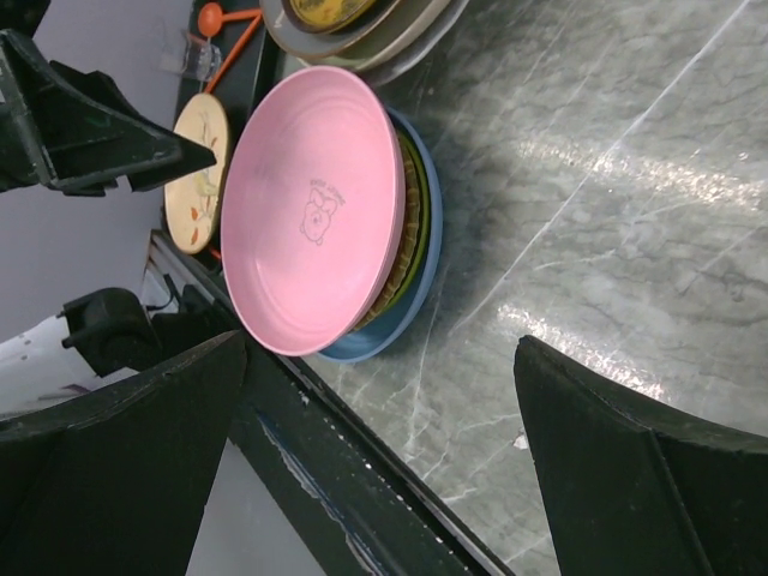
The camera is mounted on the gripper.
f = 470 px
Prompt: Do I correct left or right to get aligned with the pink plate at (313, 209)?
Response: That's left.

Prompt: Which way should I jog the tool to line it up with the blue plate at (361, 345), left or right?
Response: Left, as far as I can tell.

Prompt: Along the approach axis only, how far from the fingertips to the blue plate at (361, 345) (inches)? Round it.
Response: The blue plate at (361, 345): 4in.

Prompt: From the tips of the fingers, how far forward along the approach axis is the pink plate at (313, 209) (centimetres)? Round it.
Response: Something like 18cm.

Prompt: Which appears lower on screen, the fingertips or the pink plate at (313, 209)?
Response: In the photo, the fingertips appear lower than the pink plate at (313, 209).

